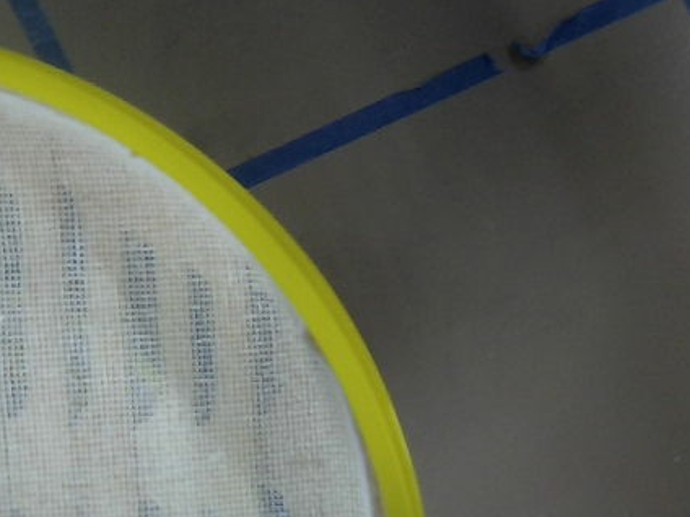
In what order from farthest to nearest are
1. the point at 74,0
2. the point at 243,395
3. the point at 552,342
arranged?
1. the point at 552,342
2. the point at 74,0
3. the point at 243,395

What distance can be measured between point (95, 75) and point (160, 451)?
0.498 feet

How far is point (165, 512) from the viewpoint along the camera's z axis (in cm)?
19.4

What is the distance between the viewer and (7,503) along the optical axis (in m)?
0.20

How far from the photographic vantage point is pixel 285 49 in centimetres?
28.4

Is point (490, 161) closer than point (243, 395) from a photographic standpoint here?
No

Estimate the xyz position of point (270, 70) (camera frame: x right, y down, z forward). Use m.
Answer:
(-0.028, -0.070, 0.285)

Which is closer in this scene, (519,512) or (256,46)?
(256,46)

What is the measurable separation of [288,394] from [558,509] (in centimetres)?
18.6

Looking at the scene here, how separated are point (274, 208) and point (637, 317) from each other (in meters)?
0.15

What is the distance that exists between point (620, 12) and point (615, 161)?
5.7cm

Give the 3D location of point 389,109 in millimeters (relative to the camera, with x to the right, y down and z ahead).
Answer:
(17, -57, 290)

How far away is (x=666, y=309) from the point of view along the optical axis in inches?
12.15

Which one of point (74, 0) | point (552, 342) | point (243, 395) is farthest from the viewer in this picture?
point (552, 342)

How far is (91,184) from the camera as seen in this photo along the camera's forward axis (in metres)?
0.19

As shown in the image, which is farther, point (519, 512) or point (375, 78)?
point (519, 512)

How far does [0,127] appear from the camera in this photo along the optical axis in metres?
0.18

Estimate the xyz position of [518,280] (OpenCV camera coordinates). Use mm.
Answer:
(70, 9, 303)

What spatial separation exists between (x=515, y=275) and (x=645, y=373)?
0.07 meters

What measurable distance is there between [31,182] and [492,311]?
0.18 meters

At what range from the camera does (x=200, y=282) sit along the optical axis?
0.19 metres

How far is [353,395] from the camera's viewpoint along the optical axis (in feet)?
0.50

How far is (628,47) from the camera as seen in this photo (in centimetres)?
29.2
